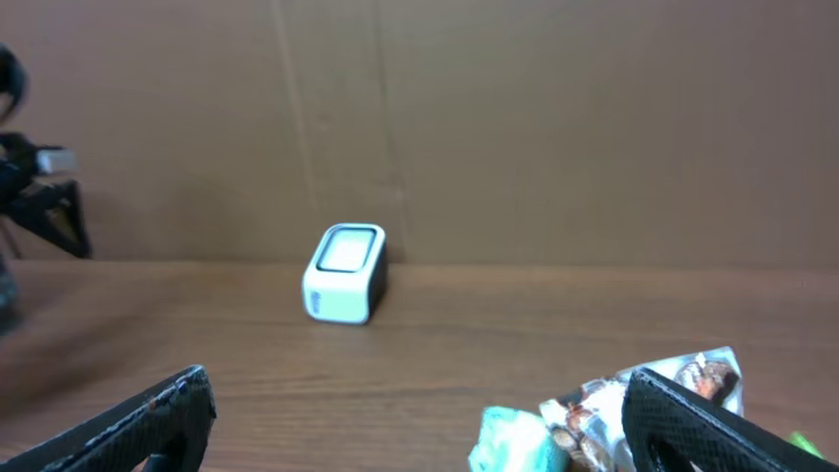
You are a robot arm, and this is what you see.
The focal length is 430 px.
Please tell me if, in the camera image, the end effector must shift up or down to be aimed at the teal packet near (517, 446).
down
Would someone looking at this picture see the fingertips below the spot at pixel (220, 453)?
no
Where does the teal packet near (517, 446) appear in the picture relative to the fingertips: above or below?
below
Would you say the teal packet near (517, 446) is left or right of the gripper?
right
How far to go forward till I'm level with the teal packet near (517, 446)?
15 centimeters
